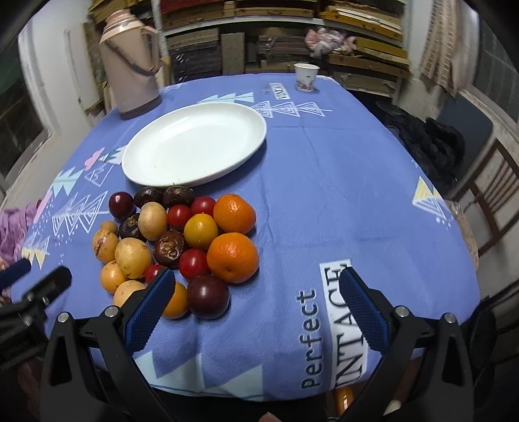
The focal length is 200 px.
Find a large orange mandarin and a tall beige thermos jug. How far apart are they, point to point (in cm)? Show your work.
Large orange mandarin: at (233, 258), depth ≈ 16.5 cm
Tall beige thermos jug: at (132, 66), depth ≈ 36.1 cm
Offset across the image ≈ 55.9 cm
Depth offset = 36.1 - 16.5 = 19.6 cm
Distance = √(offset across the image² + depth offset²) = √(55.9² + 19.6²) = 59.2 cm
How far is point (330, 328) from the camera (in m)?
0.153
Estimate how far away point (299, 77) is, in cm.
48.1
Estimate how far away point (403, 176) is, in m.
0.274
